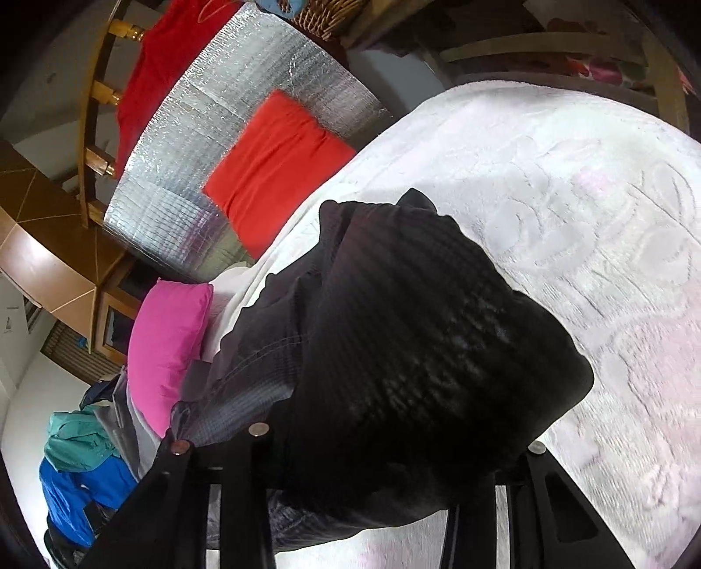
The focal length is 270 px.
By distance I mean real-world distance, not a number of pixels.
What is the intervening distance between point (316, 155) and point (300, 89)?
276 mm

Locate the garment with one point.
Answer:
[245,393]

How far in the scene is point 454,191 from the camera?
225 millimetres

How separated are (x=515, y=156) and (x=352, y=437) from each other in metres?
0.26

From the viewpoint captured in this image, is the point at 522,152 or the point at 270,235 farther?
the point at 270,235

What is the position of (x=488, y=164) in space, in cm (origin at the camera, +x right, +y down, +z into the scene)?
(12.8, -13.6, 20.7)

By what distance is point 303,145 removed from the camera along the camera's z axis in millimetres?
577

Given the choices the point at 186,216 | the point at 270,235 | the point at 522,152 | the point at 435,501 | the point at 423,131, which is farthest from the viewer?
the point at 186,216

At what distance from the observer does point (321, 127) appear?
1.919 feet

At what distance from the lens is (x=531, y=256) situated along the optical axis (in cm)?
14.6

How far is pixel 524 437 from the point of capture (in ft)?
0.20

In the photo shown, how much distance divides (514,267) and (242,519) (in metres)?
0.19

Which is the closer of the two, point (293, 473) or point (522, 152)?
point (293, 473)

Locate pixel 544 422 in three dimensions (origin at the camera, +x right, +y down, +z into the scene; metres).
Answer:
(0.057, 0.034, 0.060)

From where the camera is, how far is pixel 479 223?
0.19m

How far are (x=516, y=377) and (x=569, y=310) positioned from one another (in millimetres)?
93

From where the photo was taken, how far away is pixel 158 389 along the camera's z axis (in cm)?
42.9

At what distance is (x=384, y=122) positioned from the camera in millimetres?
705
